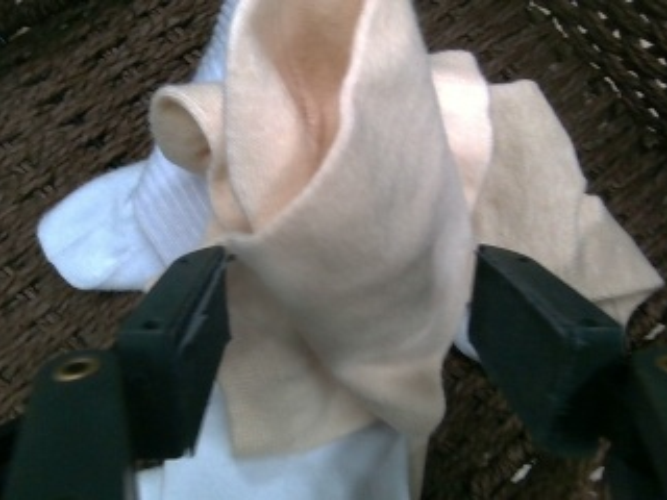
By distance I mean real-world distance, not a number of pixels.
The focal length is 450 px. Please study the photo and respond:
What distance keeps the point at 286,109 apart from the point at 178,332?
0.043m

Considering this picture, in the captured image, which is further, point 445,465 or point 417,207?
point 445,465

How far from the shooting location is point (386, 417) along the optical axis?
0.119 meters

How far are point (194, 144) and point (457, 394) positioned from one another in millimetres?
131

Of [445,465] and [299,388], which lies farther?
[445,465]

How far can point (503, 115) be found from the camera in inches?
6.68

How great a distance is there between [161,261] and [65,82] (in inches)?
3.28

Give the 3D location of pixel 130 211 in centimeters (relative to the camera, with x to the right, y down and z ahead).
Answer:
(-6.6, -1.3, 14.4)

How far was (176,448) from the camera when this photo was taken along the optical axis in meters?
0.069

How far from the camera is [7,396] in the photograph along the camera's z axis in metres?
0.142

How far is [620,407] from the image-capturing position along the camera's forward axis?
0.069m

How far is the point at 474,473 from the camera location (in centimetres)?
17.0

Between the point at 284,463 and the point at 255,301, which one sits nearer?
the point at 255,301

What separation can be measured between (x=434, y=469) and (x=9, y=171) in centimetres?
18.8

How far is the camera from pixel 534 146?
16.8 centimetres

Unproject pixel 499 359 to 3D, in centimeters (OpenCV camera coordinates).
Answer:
(3.2, 2.1, 8.9)

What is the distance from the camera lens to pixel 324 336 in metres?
0.092
